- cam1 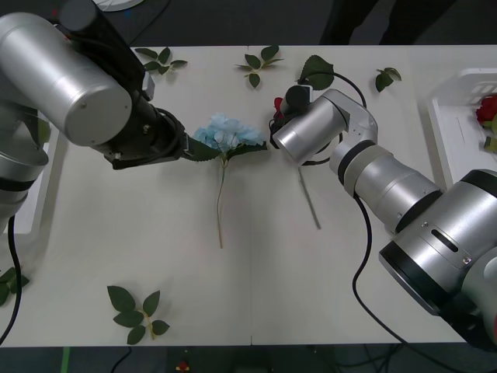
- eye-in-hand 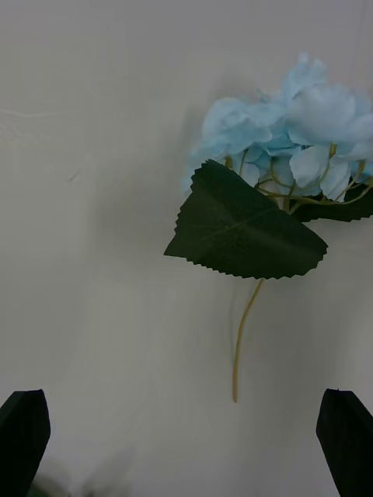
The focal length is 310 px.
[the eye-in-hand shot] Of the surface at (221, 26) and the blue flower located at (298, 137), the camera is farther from the surface at (221, 26).
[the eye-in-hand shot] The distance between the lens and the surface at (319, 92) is sixteen centimetres.
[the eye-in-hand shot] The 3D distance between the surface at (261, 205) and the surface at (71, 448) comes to thirty centimetres.
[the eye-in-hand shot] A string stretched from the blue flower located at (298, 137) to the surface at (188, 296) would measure sixteen centimetres.
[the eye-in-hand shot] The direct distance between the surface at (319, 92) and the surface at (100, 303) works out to twenty-two centimetres.
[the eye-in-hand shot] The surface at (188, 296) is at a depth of twenty-eight centimetres.
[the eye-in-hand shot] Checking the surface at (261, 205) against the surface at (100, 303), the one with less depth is the surface at (261, 205).
